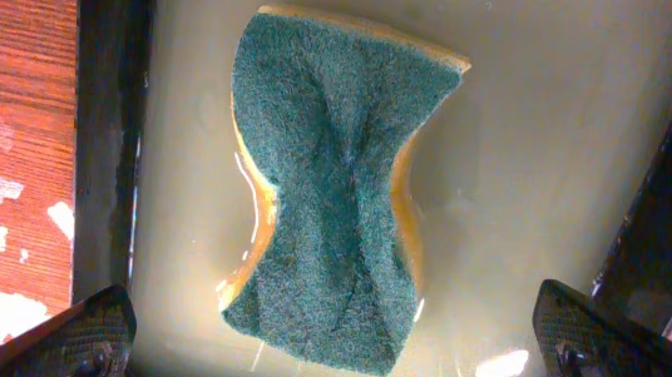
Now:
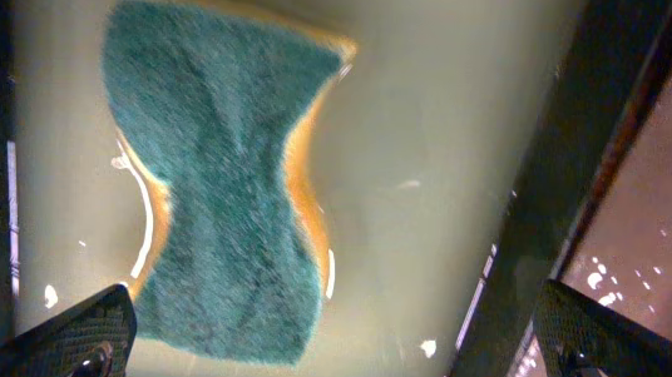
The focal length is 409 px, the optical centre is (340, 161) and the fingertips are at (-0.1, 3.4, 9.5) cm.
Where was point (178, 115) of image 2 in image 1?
[298, 124]
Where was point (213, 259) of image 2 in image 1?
[316, 263]
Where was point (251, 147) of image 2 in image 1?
[360, 157]
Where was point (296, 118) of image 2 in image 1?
[408, 131]
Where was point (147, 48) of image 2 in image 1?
[275, 60]
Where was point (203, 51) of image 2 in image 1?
[325, 65]
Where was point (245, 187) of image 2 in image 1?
[349, 195]
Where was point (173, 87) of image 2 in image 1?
[295, 97]
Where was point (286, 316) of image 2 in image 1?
[379, 325]
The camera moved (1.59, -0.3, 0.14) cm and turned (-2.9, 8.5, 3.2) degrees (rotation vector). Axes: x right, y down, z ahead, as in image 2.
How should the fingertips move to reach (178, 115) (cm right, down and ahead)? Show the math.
In image 1: (298, 124)
Lens distortion: small
With the camera's turn undone = (298, 124) rotated by (2.9, -8.5, -3.2) degrees = (232, 106)
Parallax in x = 232 - 178 = 54 px
Pixels from centre = 232 - 340 = -108 px
Depth = (focal length * move right - pixels from centre * move ahead) / parallax = (409 * 1.59 - (-108) * 0.14) / 54 = (650.31 - (-15.12)) / 54 = 665.43 / 54 = 12.3 cm
Right of the camera = (x - centre x) * depth / focal length = (178 - 340) * 12.3 / 409 = -4.9 cm
Down from the camera = (y - centre y) * depth / focal length = (115 - 161) * 12.3 / 409 = -1.4 cm
From the fingertips = (right, down, depth) - fingertips = (-4.9, -1.4, 12.3) - (-0.1, 3.4, 9.5) = (-4.8, -4.8, 2.8) cm
Would closing now pinch that exact spot? no
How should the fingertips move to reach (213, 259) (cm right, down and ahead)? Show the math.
In image 1: (316, 263)
Lens distortion: small
With the camera's turn undone = (316, 263) rotated by (2.9, -8.5, -3.2) degrees = (260, 246)
Parallax in x = 260 - 213 = 47 px
Pixels from centre = 260 - 340 = -80 px
Depth = (focal length * move right - pixels from centre * move ahead) / parallax = (409 * 1.59 - (-80) * 0.14) / 47 = (650.31 - (-11.2)) / 47 = 661.51 / 47 = 14.1 cm
Right of the camera = (x - centre x) * depth / focal length = (213 - 340) * 14.1 / 409 = -4.4 cm
Down from the camera = (y - centre y) * depth / focal length = (259 - 161) * 14.1 / 409 = 3.4 cm
From the fingertips = (right, down, depth) - fingertips = (-4.4, 3.4, 14.1) - (-0.1, 3.4, 9.5) = (-4.3, 0.0, 4.6) cm
Would closing now pinch that exact spot? no
